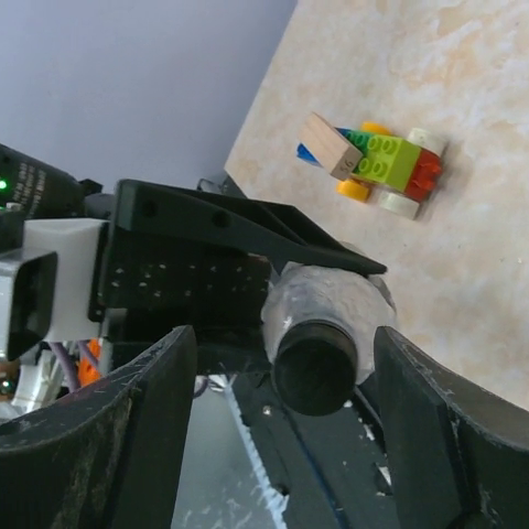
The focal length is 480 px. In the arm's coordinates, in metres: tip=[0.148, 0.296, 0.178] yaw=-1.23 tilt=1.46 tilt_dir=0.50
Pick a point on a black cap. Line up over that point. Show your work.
Black cap: at (316, 357)
Where the gripper would land: (327, 344)
Offset right in the picture ≈ -0.004 m
Offset up in the picture ≈ -0.004 m
Picture right, in the arm's axes = (cos(yaw), sin(yaw)) = (cos(-1.23), sin(-1.23)) = (0.334, -0.942)
Picture up, in the arm's axes = (-sin(yaw), cos(yaw)) = (0.942, 0.334)
Move = offset right × picture right + offset up × picture up = -0.004 × (0.334, -0.942) + (-0.004) × (0.942, 0.334) = (-0.005, 0.002) m
Goal = tip + move = (0.148, 0.296) + (-0.005, 0.002) = (0.143, 0.298) m
Length of the move = √((-0.005)² + 0.002²) = 0.005 m
Already lined up (within 0.02 m)? 0.005 < 0.02, so yes
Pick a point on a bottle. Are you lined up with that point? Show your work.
Bottle: at (328, 305)
Where the gripper would land: (327, 344)
Offset right in the picture ≈ -0.015 m
Offset up in the picture ≈ 0.023 m
Picture right, in the arm's axes = (cos(yaw), sin(yaw)) = (cos(-1.23), sin(-1.23)) = (0.334, -0.942)
Picture up, in the arm's axes = (-sin(yaw), cos(yaw)) = (0.942, 0.334)
Move = offset right × picture right + offset up × picture up = -0.015 × (0.334, -0.942) + 0.023 × (0.942, 0.334) = (0.017, 0.022) m
Goal = tip + move = (0.148, 0.296) + (0.017, 0.022) = (0.165, 0.318) m
Length of the move = √(0.017² + 0.022²) = 0.028 m
Lined up (within 0.02 m)? 0.028 ≥ 0.02, so no
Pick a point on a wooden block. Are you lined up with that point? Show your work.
Wooden block: at (335, 153)
Where the gripper would land: (327, 344)
Offset right in the picture ≈ -0.076 m
Offset up in the picture ≈ 0.182 m
Picture right, in the arm's axes = (cos(yaw), sin(yaw)) = (cos(-1.23), sin(-1.23)) = (0.334, -0.942)
Picture up, in the arm's axes = (-sin(yaw), cos(yaw)) = (0.942, 0.334)
Move = offset right × picture right + offset up × picture up = -0.076 × (0.334, -0.942) + 0.182 × (0.942, 0.334) = (0.146, 0.132) m
Goal = tip + move = (0.148, 0.296) + (0.146, 0.132) = (0.294, 0.428) m
Length of the move = √(0.146² + 0.132²) = 0.197 m
Lined up (within 0.02 m)? 0.197 ≥ 0.02, so no
